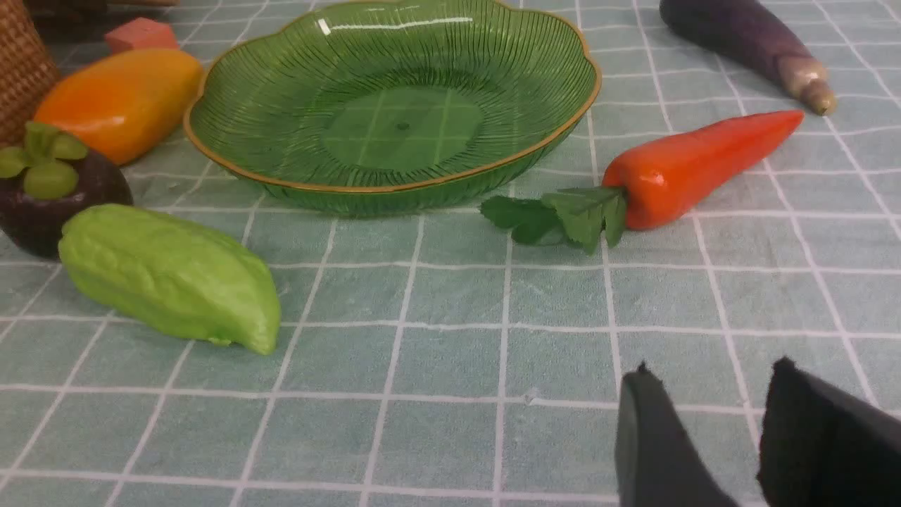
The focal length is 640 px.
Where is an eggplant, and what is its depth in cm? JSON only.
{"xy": [733, 27], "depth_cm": 44.0}
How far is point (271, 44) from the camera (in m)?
0.45
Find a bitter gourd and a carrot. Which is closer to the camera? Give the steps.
Bitter gourd: at (155, 265), depth ≈ 27.5 cm
Carrot: at (671, 171), depth ≈ 31.0 cm
Compare the depths: 27.5 < 31.0
Closer: bitter gourd
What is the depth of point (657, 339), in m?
0.28
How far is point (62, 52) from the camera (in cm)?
55.0
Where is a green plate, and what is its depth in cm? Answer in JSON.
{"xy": [383, 110], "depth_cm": 44.1}
